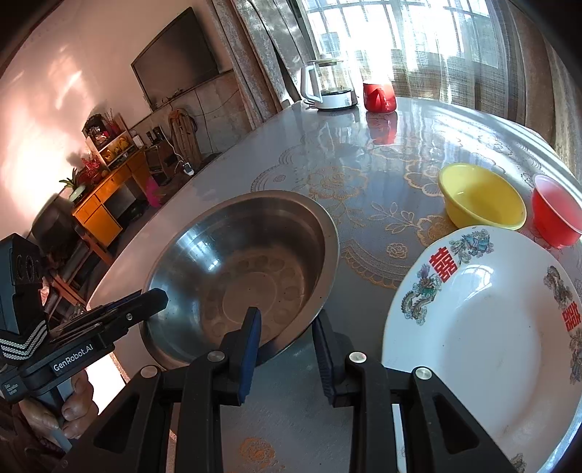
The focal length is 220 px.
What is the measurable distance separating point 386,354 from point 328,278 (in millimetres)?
54

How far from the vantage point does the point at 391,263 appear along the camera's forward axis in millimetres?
191

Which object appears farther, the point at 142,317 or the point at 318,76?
the point at 318,76

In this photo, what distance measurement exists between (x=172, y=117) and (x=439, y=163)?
6.534 ft

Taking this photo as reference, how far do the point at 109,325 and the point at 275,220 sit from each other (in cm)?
15.8

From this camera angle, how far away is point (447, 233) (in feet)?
0.630

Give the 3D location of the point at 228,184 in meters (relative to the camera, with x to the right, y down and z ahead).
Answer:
(-0.104, -0.127, 0.383)

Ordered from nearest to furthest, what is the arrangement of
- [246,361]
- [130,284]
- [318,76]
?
[246,361] < [130,284] < [318,76]

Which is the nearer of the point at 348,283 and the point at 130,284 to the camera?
the point at 348,283

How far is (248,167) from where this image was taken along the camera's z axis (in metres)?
0.410

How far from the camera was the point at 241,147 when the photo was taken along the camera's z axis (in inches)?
20.03

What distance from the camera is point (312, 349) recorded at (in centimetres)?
16.3

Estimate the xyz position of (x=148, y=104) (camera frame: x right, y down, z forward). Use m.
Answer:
(-1.349, -1.464, 1.506)

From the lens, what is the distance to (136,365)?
190mm

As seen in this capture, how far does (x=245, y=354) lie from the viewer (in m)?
0.083

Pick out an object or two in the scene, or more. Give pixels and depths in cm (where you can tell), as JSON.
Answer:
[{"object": "white plate", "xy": [487, 328]}, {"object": "yellow bowl", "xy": [480, 200]}, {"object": "steel bowl", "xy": [240, 277], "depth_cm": 20.8}, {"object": "red cup", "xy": [555, 215]}, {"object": "orange cabinet", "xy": [102, 225], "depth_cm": 187.3}]

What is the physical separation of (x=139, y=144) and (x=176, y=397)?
299.0 centimetres

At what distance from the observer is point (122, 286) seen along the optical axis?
288 millimetres
